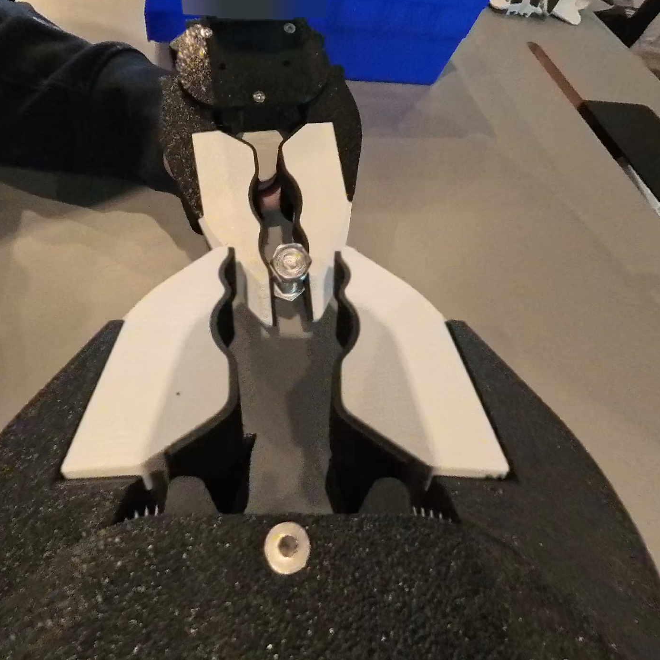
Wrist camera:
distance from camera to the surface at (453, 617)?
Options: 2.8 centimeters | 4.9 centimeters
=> 4.9 centimeters
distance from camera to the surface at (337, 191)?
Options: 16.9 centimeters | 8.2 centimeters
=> 16.9 centimeters
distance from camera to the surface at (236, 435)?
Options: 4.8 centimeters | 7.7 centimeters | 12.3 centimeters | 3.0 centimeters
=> 7.7 centimeters
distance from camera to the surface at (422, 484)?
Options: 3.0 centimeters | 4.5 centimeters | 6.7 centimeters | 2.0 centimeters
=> 6.7 centimeters
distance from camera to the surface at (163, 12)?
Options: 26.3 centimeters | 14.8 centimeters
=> 26.3 centimeters
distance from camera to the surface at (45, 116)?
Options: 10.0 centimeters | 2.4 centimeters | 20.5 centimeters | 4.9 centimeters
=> 20.5 centimeters
